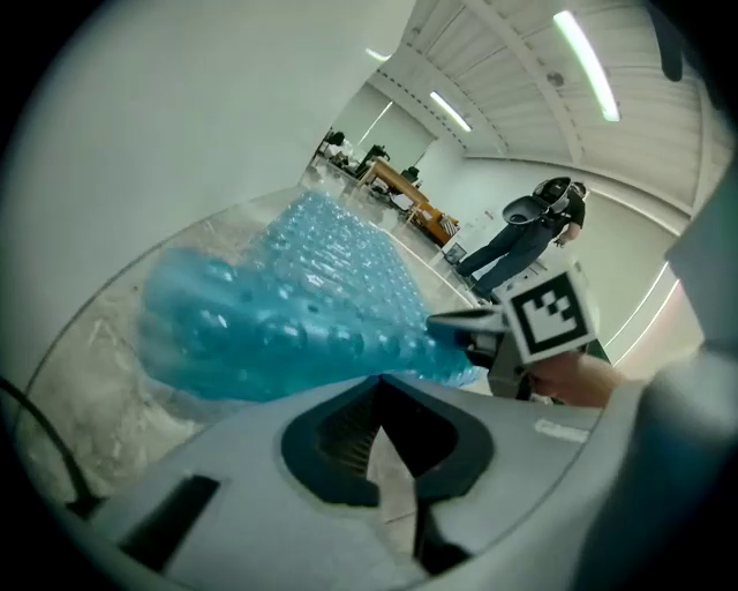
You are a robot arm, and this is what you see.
### The point at column 431, row 219 — depth?
[A] 6.62 m [B] 3.37 m
B

### Estimate the distance between the camera and the point at column 444, row 177.
[A] 4.57 m [B] 2.79 m
A

### Tell me the distance from the camera to the point at column 236, row 187.
[A] 0.05 m [B] 0.10 m [C] 0.20 m [D] 0.02 m
C

### Any idea how far the point at column 431, row 219 is from the point at column 236, row 187?
[A] 2.09 m [B] 3.72 m
B

### The point at column 458, row 155 farther than the point at column 414, row 261 by?
[A] 2.09 m [B] 3.33 m
B

